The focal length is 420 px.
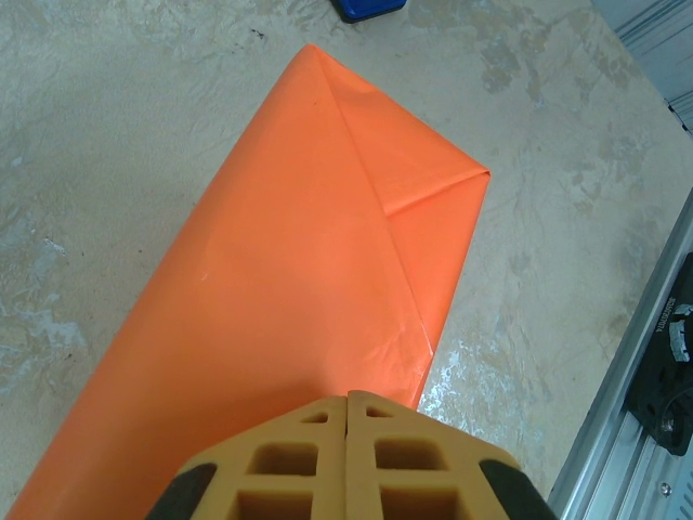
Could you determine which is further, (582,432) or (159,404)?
(582,432)

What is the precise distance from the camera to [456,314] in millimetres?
298

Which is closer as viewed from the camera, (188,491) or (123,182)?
(188,491)

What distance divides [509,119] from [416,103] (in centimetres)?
9.5

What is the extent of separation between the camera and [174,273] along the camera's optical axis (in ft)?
0.289

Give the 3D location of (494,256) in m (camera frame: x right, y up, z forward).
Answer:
(0.117, 0.001, 0.324)

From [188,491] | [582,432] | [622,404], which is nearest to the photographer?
[188,491]

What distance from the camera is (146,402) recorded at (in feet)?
0.266

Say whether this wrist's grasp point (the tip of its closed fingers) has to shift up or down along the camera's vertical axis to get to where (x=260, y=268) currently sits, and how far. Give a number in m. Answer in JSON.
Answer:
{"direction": "up", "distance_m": 0.032}

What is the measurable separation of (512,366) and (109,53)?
0.333m

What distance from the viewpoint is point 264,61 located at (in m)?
0.278

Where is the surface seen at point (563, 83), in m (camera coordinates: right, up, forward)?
(0.214, 0.167, 0.404)

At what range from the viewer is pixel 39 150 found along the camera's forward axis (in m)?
0.215

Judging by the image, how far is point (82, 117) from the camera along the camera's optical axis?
22.6 centimetres

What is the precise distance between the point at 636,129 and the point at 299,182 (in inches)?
18.87

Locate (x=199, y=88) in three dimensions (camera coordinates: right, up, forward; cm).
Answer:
(-8.7, 10.3, 25.6)

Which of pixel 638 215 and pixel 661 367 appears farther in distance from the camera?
pixel 638 215

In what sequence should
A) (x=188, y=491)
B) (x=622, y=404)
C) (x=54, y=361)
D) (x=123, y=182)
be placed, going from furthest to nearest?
(x=622, y=404)
(x=123, y=182)
(x=54, y=361)
(x=188, y=491)

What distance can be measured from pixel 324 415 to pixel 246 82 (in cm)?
24.3

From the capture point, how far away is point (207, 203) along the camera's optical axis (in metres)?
0.096

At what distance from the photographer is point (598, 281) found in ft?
1.203

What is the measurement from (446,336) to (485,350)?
3.5 centimetres

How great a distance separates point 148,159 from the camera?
23.6 centimetres

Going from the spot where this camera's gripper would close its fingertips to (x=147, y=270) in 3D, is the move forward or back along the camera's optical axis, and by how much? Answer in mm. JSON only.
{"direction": "forward", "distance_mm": 130}

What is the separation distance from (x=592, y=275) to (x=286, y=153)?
1.162 feet

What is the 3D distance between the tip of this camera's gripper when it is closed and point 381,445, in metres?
0.023

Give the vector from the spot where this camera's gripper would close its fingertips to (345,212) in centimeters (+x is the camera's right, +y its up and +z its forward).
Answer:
(0.0, 4.5, 0.8)
